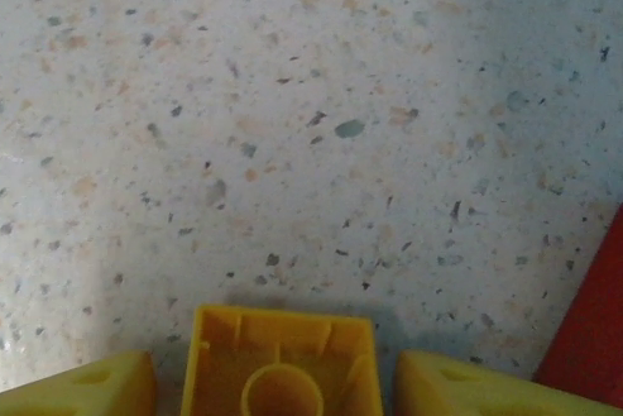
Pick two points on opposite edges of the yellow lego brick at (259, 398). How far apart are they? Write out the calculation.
Real span ≈ 3.1 cm
Opposite edges: (183, 398), (379, 398)
Span in the image = 379 - 183 = 196 px
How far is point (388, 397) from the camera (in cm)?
9.8
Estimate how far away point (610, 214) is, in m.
0.099
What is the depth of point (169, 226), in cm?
9.5
